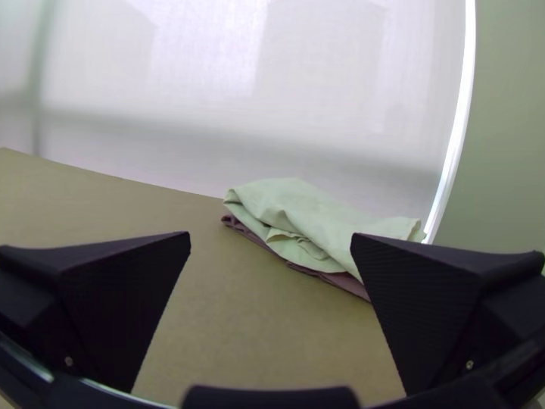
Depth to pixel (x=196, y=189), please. Approx. 621 mm.
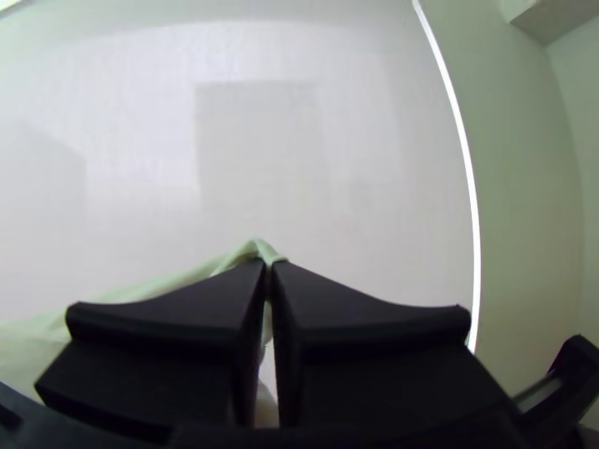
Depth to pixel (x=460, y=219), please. Approx. 571 mm.
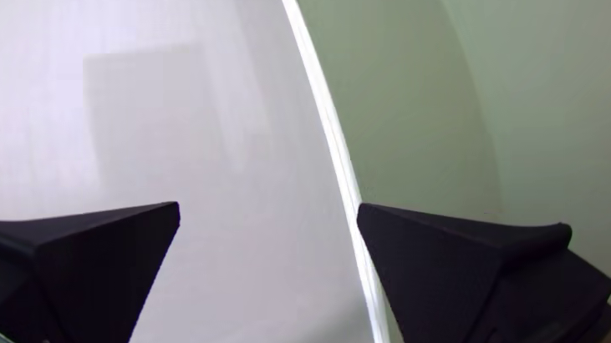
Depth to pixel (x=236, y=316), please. Approx. 411 mm.
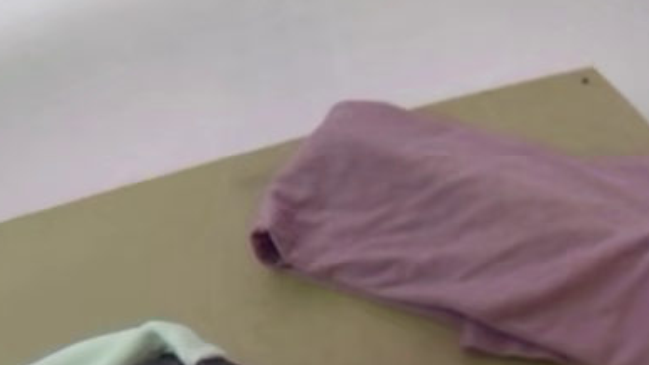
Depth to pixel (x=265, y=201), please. Approx. 369 mm.
